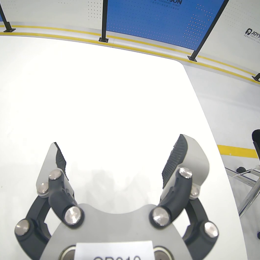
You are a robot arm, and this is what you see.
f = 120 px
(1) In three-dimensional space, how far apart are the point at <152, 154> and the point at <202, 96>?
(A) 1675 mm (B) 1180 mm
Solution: (A)
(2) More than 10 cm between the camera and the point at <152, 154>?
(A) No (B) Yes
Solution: (B)
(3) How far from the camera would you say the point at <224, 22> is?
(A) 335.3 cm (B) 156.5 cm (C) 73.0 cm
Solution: (B)
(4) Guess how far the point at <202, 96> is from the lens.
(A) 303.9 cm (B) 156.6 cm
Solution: (B)
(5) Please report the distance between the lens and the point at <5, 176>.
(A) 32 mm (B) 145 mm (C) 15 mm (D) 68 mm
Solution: (B)
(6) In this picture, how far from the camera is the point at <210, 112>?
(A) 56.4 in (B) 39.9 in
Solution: (A)
